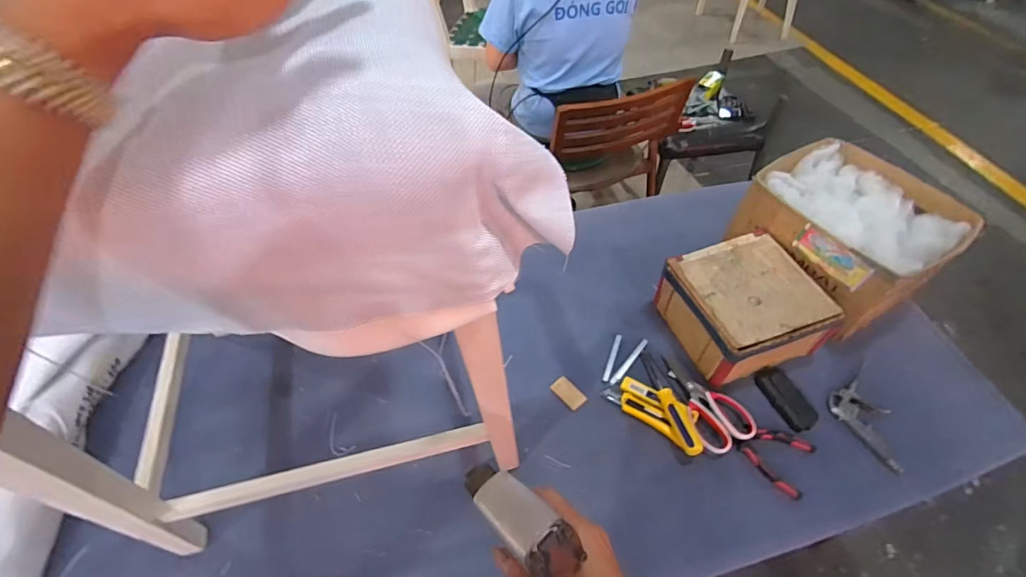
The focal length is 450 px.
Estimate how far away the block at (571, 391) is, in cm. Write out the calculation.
Edge pixels: (555, 380), (581, 406)
Real size ≈ 6.4 cm
Size in pixels = √((581 - 555)² + (406 - 380)²) = 37 px
Depth = focal length × real size / size in pixels = 450 × 6.4 / 37 = 77.8 cm
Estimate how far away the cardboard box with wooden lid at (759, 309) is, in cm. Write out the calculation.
Edge pixels: (670, 331), (813, 279)
Real size ≈ 28.0 cm
Size in pixels = √((813 - 670)² + (331 - 279)²) = 152 px
Depth = focal length × real size / size in pixels = 450 × 28.0 / 152 = 82.9 cm
